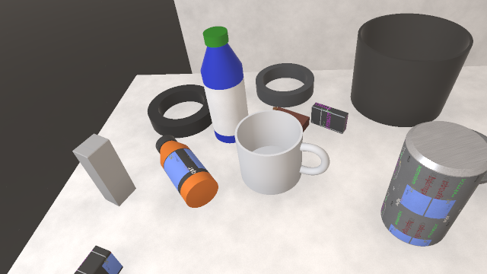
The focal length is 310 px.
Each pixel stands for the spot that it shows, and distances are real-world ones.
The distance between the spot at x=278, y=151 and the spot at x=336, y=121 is 0.097 metres.
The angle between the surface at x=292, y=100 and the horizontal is 90 deg.
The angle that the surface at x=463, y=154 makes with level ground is 0 deg.
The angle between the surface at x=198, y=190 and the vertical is 0 deg.
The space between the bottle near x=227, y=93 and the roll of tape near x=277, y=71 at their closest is 0.055 metres.
